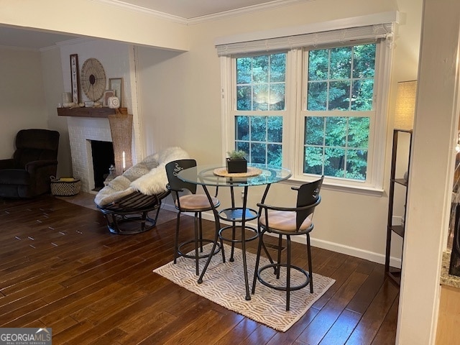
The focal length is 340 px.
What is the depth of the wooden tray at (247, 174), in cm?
276.6
